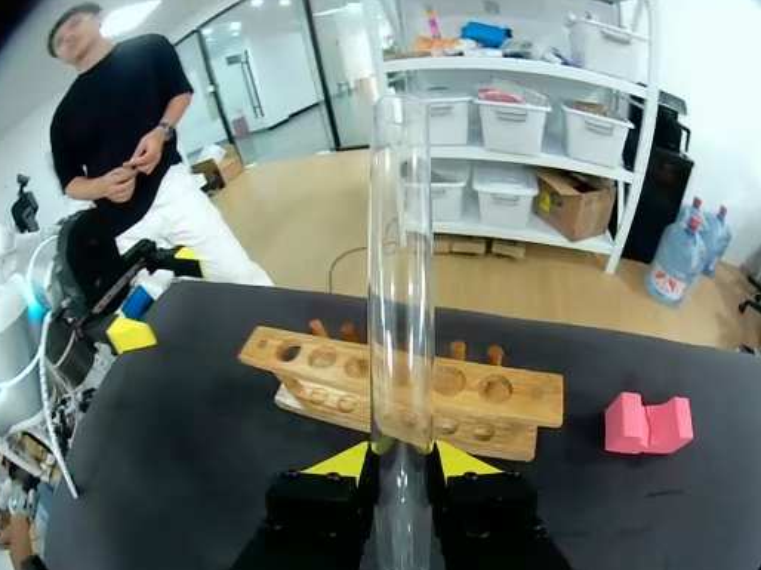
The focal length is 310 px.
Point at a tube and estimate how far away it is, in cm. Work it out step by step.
Location: (399, 205)
Edge pixels: (370, 353), (433, 353)
Apparent span = 433 - 370 = 63 px
True span ≈ 2.1 cm
Depth = focal length × true span / apparent span = 310 × 2.1 / 63 = 10.3 cm
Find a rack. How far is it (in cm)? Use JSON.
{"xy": [627, 208], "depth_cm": 113.0}
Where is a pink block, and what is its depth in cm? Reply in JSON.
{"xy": [627, 419], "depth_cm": 20.6}
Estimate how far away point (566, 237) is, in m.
1.37
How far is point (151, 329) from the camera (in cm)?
38.2
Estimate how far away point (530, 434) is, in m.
0.23
